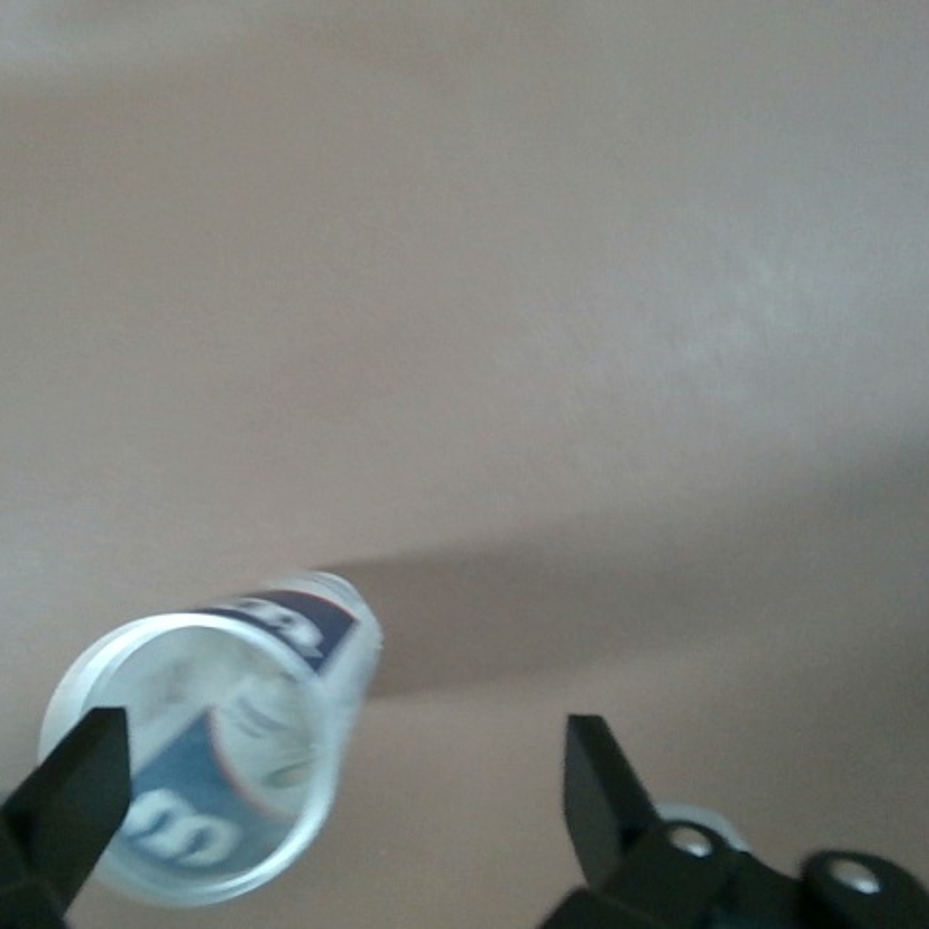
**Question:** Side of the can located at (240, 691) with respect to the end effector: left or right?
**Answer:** left

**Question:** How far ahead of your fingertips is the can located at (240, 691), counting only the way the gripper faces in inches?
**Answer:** 2.4 in

